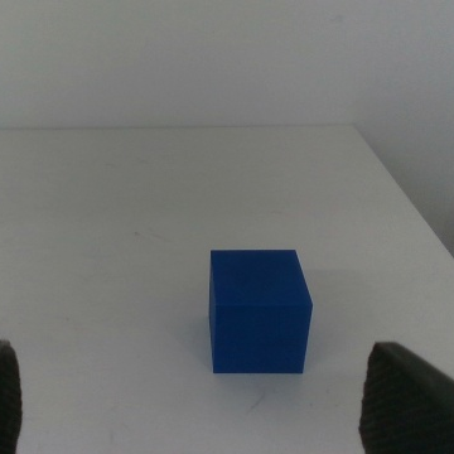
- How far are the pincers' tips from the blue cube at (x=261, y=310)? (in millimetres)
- About 183 millimetres.
